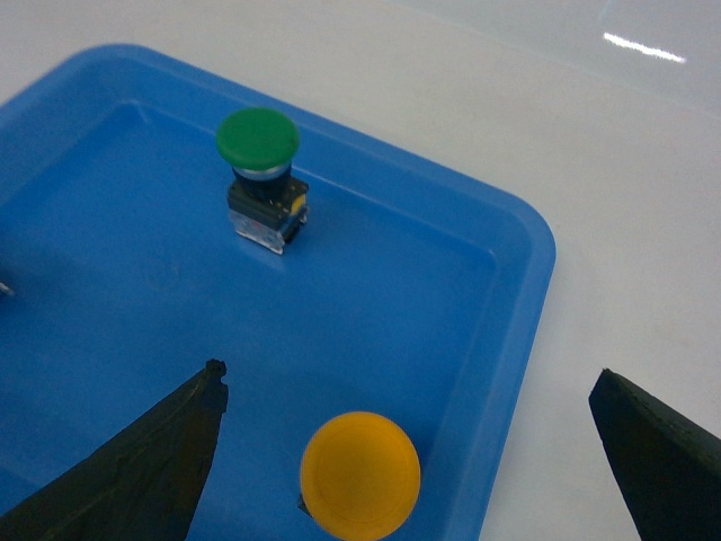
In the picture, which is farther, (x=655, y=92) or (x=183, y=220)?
(x=655, y=92)

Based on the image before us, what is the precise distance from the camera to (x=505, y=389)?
0.697ft

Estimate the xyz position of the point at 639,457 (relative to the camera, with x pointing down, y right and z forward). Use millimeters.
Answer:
(33, 51, 87)

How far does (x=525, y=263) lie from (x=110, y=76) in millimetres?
294

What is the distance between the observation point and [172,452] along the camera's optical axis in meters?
0.078

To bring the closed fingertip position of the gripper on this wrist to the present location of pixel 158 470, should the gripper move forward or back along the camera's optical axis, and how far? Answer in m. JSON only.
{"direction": "back", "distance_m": 0.028}

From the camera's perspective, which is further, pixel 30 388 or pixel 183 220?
pixel 183 220

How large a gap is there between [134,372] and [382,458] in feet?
0.481

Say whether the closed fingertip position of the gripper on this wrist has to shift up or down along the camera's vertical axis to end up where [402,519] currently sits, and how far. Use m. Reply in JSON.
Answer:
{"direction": "down", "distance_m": 0.050}

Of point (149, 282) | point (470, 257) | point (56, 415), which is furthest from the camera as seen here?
point (470, 257)

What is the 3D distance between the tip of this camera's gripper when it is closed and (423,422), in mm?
138

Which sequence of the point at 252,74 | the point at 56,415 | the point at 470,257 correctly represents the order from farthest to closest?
1. the point at 252,74
2. the point at 470,257
3. the point at 56,415

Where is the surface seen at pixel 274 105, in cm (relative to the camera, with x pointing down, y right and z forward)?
(-11.5, -6.3, 29.0)

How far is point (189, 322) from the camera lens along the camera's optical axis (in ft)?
0.790

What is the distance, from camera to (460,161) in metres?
0.325

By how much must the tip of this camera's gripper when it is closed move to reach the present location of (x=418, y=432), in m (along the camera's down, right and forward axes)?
(0.052, 0.014, 0.125)

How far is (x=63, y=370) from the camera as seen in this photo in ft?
0.728

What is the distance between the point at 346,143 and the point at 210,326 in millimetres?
137

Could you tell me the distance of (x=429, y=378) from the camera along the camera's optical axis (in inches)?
9.50

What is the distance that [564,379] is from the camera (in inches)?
9.88

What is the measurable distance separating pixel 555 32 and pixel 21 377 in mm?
469

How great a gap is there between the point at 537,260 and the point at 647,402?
17.1cm

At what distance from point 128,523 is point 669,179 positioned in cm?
39.5

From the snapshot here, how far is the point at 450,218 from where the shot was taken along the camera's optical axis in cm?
28.3

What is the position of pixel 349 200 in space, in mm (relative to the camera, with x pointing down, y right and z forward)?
(-54, -14, 293)

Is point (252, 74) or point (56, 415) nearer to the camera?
point (56, 415)

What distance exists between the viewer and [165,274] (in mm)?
253
